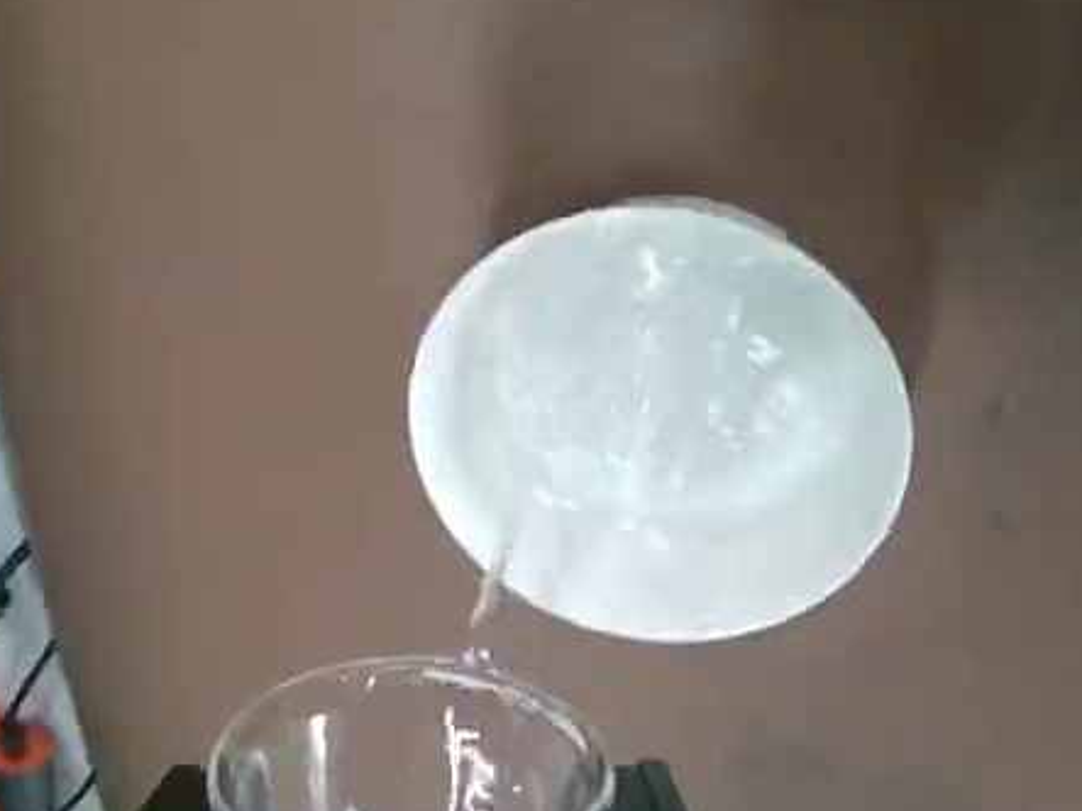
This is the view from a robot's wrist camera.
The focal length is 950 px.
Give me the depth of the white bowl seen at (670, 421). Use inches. approx. 9 in
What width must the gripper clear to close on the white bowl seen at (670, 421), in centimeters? approx. 12 cm
